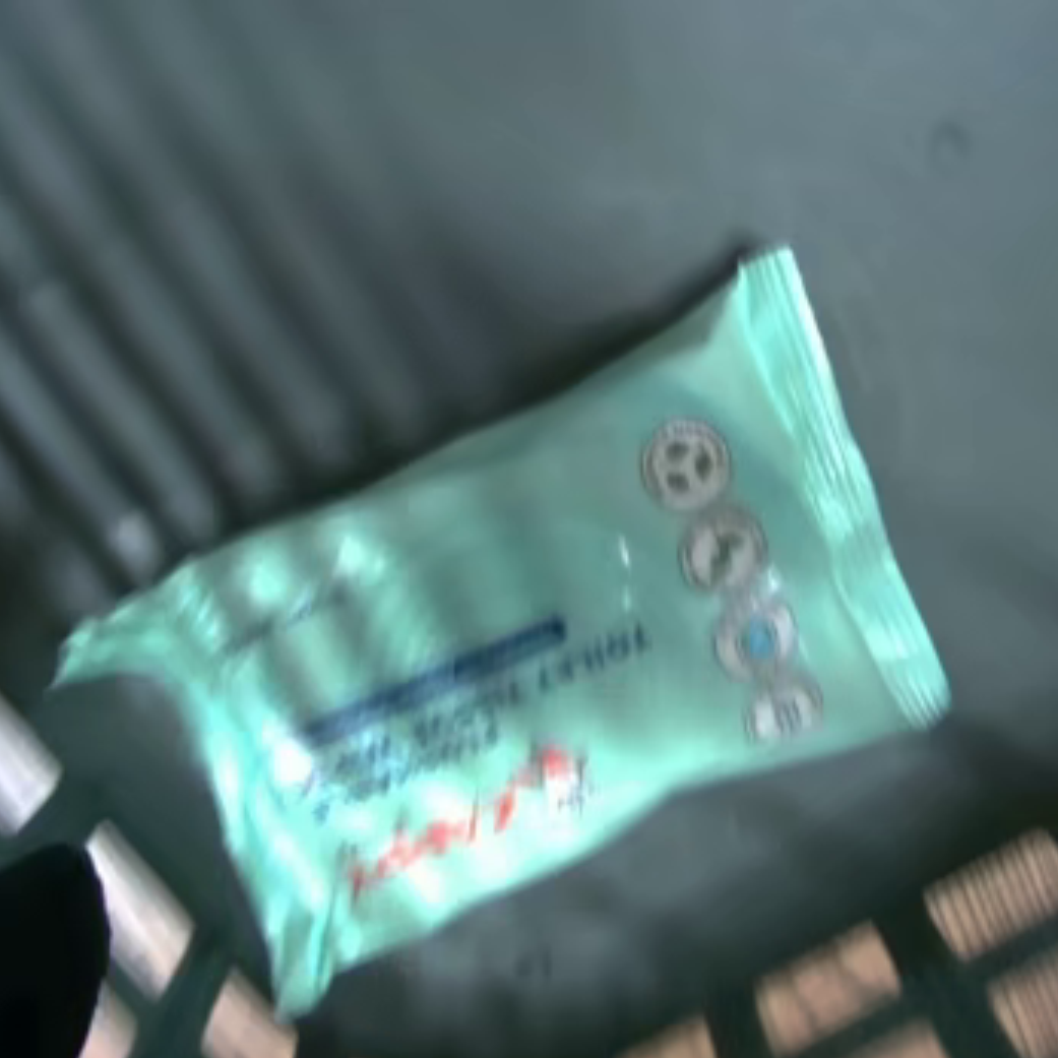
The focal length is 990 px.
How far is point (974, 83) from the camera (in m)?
0.165
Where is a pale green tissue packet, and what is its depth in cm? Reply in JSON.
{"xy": [593, 623], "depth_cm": 16.1}
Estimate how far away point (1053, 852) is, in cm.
18.0
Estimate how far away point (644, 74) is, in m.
0.159
